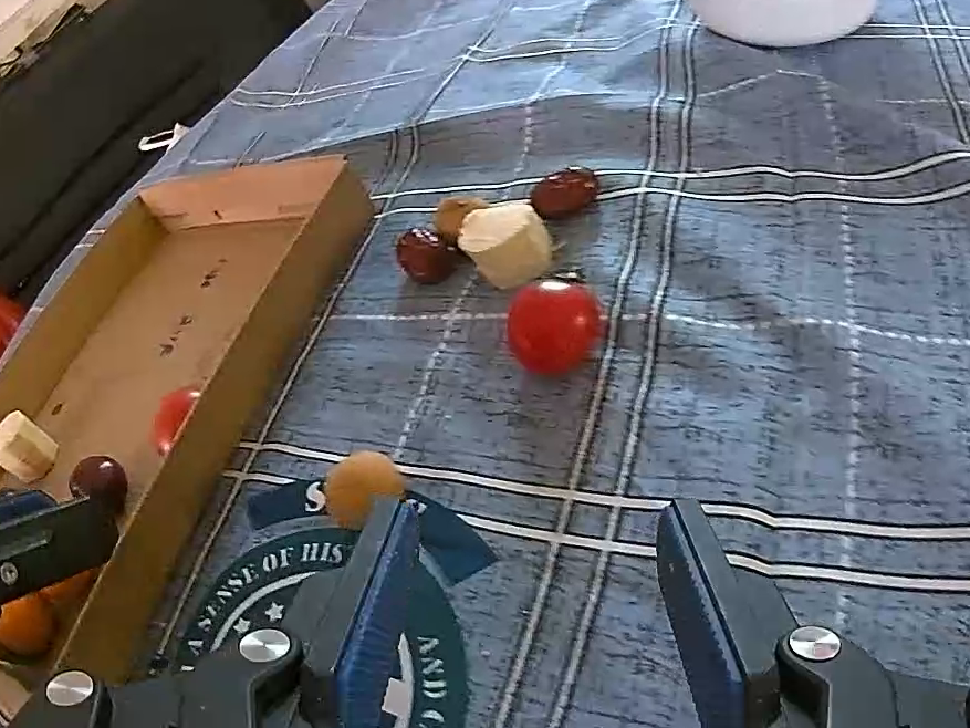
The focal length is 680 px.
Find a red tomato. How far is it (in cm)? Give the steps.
Position in the image: (554, 320)
Opposite edges: (554, 279), (554, 374)
Span in pixels = 374 - 279 = 95 px
True span: about 3.2 cm
Depth = focal length * true span / span in pixels = 680 * 3.2 / 95 = 22.9 cm
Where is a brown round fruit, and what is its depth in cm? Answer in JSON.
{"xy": [572, 189], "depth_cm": 28.8}
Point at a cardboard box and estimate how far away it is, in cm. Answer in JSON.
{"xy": [204, 280], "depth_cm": 36.5}
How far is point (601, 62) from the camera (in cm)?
37.9
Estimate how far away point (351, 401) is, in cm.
26.7
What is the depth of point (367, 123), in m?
0.427
